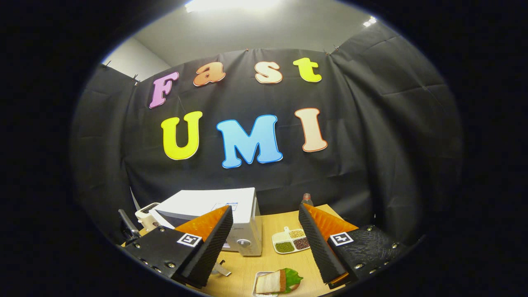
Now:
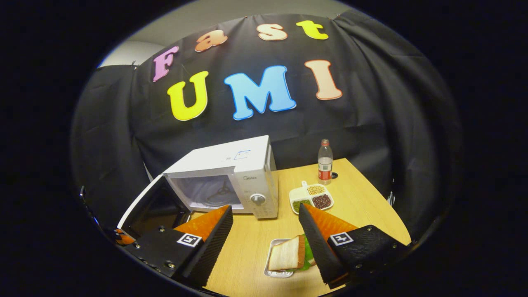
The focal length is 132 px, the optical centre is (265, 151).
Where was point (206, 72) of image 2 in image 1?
[200, 113]
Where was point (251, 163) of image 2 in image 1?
[239, 216]
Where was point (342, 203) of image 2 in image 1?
hidden
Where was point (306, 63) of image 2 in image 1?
[296, 112]
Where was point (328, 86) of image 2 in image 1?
[314, 138]
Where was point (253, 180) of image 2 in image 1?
[240, 229]
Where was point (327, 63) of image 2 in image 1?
[316, 112]
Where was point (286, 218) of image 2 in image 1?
[269, 256]
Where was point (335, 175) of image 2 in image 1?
hidden
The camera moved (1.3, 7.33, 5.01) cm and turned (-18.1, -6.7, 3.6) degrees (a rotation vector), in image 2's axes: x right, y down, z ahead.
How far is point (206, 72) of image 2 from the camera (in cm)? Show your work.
In image 1: (200, 113)
Lens distortion: too large to triangulate
Depth ≈ 58.9 cm
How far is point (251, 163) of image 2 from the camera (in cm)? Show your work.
In image 1: (239, 216)
Lens distortion: too large to triangulate
Depth ≈ 35.2 cm
